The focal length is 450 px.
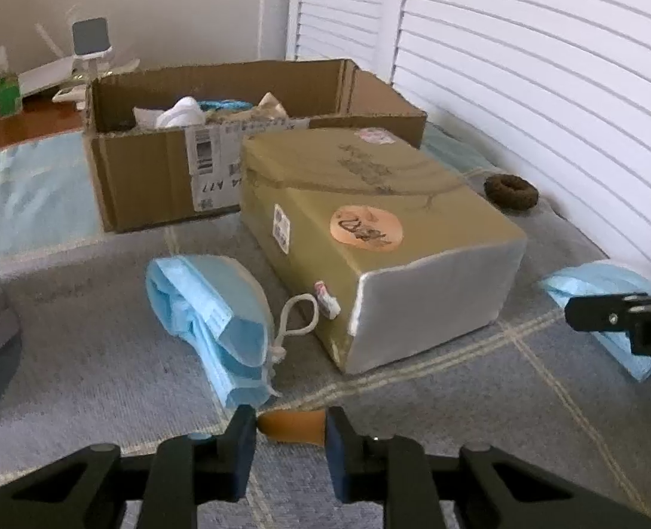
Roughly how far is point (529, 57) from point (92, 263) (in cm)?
39.3

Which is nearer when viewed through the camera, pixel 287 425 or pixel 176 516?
pixel 176 516

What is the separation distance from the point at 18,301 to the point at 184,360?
0.357 feet

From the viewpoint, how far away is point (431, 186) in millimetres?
209

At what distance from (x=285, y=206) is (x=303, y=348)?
0.213 feet

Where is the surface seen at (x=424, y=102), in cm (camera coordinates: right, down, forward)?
(12.0, -19.7, 50.7)

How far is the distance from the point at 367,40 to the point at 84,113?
0.521m

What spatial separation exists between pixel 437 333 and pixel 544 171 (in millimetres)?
254

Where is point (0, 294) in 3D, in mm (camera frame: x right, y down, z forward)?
(-157, 11, 174)

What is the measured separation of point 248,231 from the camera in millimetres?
266

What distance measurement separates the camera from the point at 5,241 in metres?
0.242

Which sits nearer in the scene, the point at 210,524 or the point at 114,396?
the point at 210,524

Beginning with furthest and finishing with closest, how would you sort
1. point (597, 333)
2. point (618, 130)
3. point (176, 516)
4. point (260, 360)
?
1. point (618, 130)
2. point (597, 333)
3. point (260, 360)
4. point (176, 516)

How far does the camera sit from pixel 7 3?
60.0 centimetres

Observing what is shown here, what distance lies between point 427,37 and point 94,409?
0.502 m

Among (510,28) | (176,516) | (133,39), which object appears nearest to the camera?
(176,516)

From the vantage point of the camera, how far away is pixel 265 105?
340mm

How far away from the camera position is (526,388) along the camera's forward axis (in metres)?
0.194

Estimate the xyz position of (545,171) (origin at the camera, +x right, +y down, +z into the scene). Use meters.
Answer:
(0.202, -0.089, 0.369)

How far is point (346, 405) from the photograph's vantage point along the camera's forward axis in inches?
6.95

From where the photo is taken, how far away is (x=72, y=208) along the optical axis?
276mm

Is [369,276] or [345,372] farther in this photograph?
[345,372]

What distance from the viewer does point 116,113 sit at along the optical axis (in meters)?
0.319
